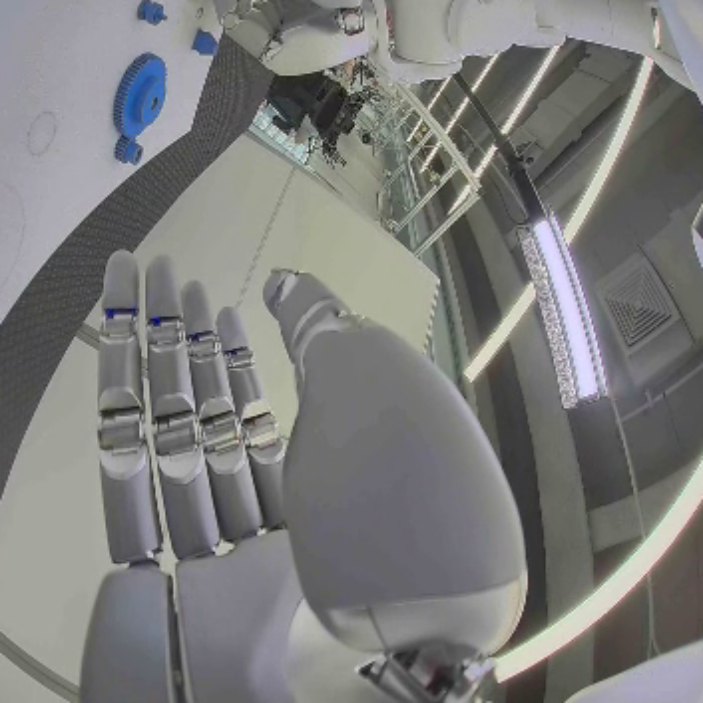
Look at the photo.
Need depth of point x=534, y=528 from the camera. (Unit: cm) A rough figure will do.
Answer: 165
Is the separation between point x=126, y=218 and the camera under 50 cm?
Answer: Yes
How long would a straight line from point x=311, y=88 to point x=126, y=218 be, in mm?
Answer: 1648
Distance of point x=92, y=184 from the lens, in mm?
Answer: 141
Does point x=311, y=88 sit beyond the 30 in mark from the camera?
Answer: Yes
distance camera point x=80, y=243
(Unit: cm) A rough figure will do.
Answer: 16
